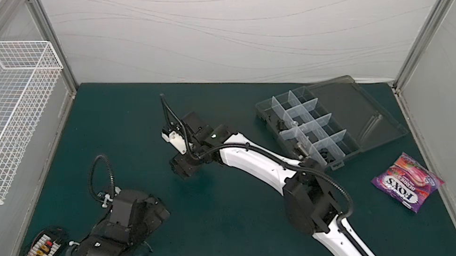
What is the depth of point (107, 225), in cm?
64.1
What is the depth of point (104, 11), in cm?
103.7
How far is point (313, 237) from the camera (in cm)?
69.2
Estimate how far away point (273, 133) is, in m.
1.067
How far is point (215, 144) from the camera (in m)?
0.764
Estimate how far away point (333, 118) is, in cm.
110.1
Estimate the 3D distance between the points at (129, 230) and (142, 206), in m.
0.050
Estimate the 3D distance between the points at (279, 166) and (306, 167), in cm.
5.2
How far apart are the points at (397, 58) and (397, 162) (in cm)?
39.8
